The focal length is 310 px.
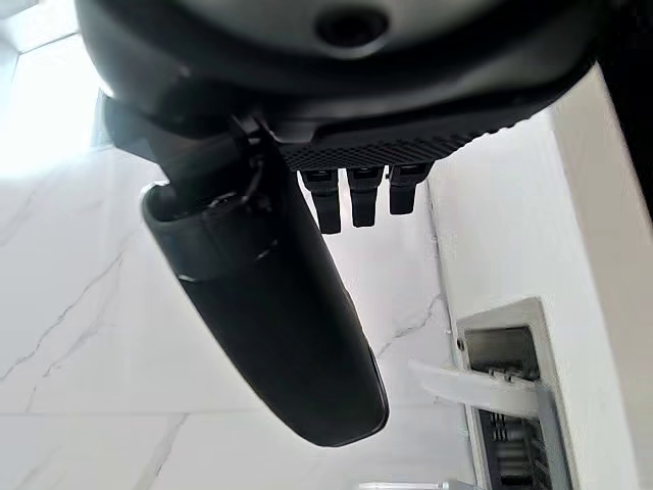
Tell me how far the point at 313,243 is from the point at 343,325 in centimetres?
2.2

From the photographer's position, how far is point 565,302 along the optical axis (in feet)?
0.717

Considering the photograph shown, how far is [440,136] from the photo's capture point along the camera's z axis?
61 millimetres

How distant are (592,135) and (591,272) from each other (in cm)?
9.6

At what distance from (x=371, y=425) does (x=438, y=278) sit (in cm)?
62.3

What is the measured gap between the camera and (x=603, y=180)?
202 millimetres

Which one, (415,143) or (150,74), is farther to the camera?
(415,143)

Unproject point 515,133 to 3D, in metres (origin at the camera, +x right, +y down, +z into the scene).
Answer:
(0.160, -0.103, 0.259)

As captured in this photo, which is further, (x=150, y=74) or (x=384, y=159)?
(x=384, y=159)

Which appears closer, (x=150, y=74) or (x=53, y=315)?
(x=150, y=74)

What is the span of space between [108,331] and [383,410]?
0.912m

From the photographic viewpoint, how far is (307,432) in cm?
8.5

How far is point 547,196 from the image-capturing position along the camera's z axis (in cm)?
22.3

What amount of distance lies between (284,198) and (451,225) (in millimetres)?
513

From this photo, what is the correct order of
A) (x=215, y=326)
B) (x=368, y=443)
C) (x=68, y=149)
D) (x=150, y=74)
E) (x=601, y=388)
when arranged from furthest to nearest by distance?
(x=68, y=149) > (x=368, y=443) > (x=601, y=388) > (x=215, y=326) > (x=150, y=74)

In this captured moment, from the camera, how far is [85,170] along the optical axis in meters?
0.966

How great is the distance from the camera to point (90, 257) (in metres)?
0.867

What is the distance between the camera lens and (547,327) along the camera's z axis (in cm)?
25.2

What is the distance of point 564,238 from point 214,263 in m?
0.235

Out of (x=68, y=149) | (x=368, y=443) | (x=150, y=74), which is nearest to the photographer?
(x=150, y=74)

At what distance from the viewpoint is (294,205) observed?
2.61 inches

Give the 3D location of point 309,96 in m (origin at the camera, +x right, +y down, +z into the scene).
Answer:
(-0.002, -0.027, 0.052)

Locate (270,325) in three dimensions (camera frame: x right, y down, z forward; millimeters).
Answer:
(-12, 15, 68)
